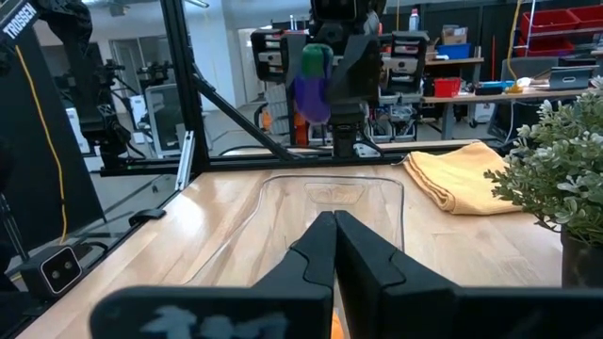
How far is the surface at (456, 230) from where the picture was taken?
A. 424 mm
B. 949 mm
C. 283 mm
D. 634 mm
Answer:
A.
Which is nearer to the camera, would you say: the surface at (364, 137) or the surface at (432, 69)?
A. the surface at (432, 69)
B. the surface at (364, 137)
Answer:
B.
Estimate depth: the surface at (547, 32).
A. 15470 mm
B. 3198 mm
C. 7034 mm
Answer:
B.
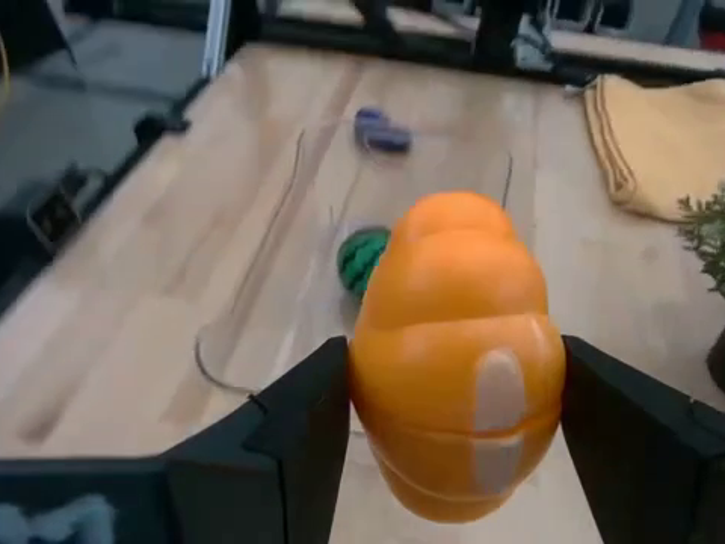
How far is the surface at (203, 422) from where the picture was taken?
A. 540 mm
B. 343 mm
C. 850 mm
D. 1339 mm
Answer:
B.
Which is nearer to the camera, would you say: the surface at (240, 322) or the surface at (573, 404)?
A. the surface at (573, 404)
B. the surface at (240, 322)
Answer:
A.
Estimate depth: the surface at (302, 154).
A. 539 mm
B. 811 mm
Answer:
A.
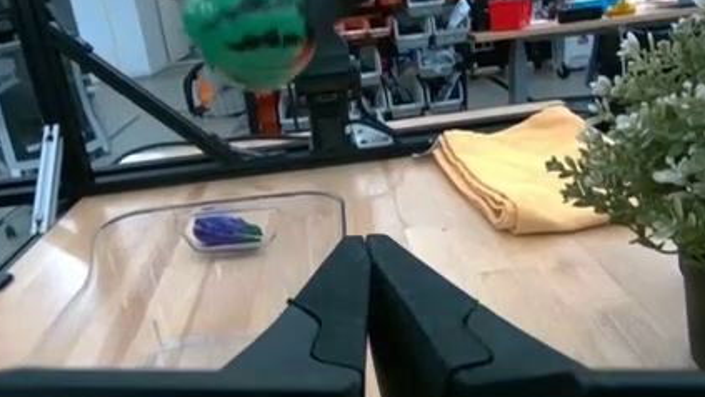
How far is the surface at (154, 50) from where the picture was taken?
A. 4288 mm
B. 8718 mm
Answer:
A.
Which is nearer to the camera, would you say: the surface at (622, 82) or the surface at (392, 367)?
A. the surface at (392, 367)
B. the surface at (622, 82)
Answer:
A.
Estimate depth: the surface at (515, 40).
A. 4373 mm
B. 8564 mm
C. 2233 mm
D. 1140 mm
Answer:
C.
